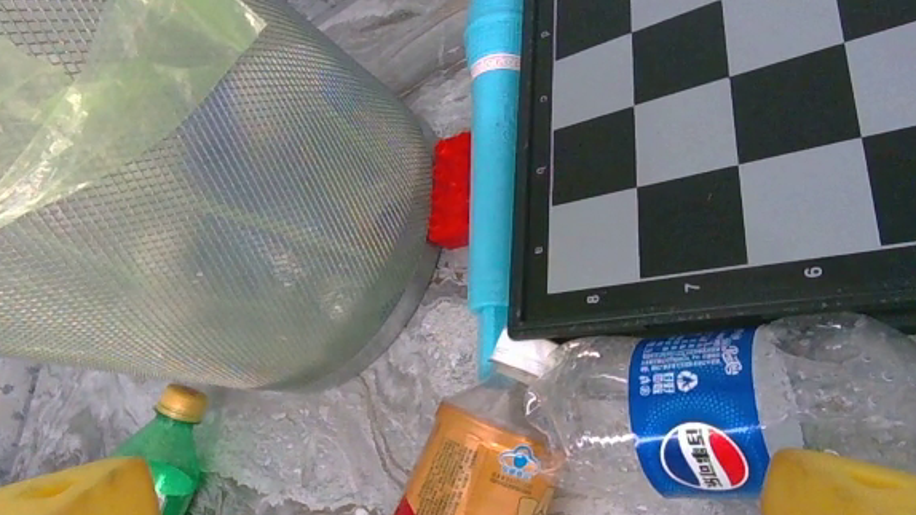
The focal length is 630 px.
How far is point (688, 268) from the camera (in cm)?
23.1
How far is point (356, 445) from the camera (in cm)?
36.0
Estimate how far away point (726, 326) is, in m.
0.219
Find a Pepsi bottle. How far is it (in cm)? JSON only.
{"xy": [709, 407], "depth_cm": 19.4}
